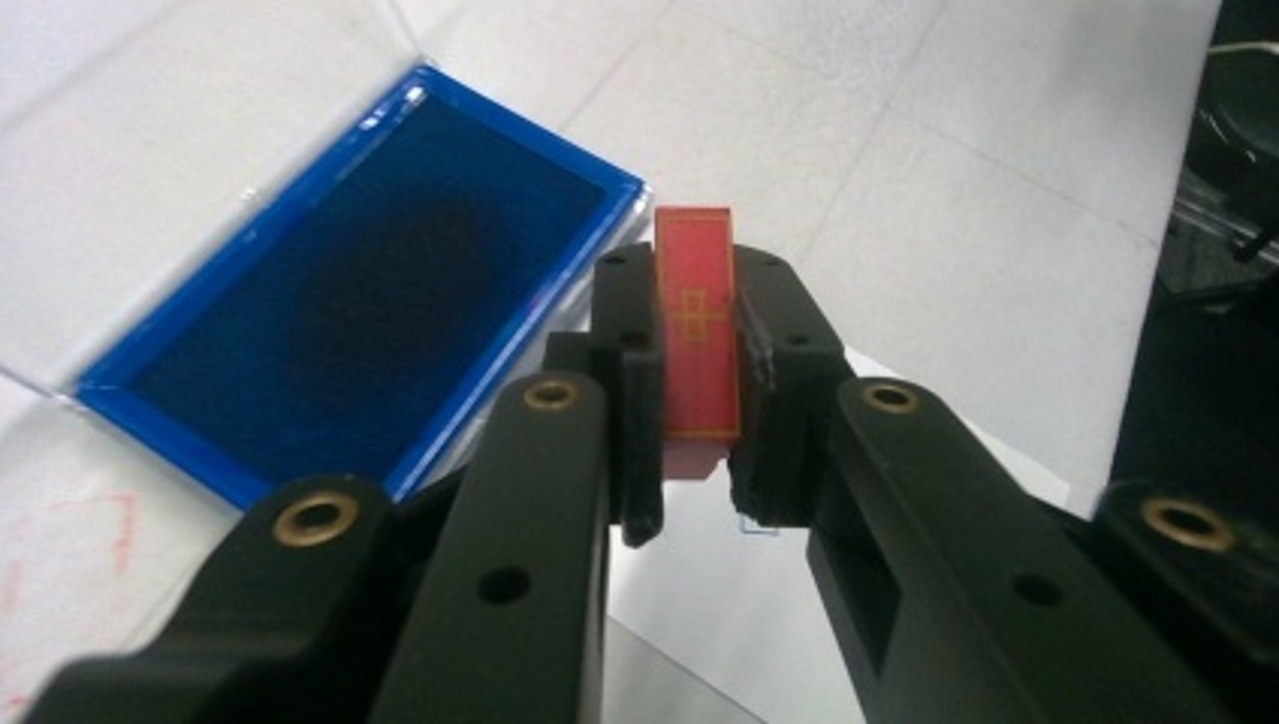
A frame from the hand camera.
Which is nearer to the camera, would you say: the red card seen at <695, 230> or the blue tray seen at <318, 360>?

It looks like the red card is nearer.

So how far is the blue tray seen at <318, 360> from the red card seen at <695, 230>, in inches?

They're about 4 inches apart.

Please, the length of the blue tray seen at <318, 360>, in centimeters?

Probably 13 centimeters.

